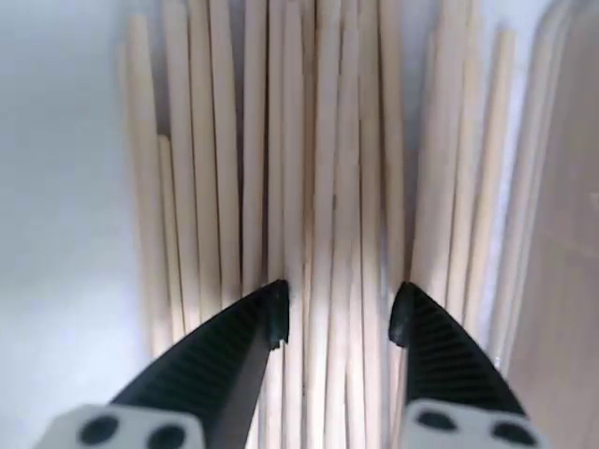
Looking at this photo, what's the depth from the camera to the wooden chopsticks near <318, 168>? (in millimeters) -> Looks like 120 millimeters.
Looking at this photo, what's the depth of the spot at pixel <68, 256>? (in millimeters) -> Looks like 122 millimeters.
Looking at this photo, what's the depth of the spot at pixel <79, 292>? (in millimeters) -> Looks like 125 millimeters.
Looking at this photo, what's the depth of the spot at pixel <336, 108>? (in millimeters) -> Looks like 116 millimeters.
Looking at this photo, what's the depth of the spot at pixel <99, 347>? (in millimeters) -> Looks like 130 millimeters.
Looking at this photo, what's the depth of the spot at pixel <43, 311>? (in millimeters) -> Looks like 123 millimeters.
